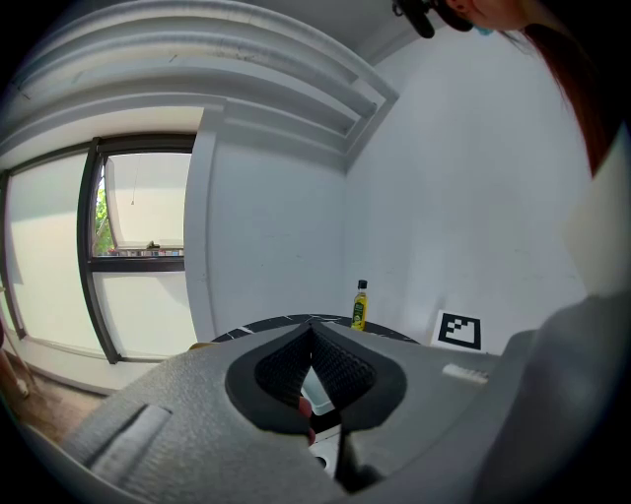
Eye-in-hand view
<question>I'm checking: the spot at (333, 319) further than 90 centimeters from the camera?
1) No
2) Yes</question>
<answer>1) No</answer>
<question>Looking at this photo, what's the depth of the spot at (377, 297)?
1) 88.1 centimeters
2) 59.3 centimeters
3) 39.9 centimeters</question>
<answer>1) 88.1 centimeters</answer>
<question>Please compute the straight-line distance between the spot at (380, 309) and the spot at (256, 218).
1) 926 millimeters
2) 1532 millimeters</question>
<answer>1) 926 millimeters</answer>
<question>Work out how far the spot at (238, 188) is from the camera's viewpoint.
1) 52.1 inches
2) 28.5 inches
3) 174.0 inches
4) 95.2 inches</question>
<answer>2) 28.5 inches</answer>
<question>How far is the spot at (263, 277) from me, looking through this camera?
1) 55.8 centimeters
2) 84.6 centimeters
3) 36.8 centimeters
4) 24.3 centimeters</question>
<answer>2) 84.6 centimeters</answer>
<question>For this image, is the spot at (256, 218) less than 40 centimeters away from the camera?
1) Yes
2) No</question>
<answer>2) No</answer>
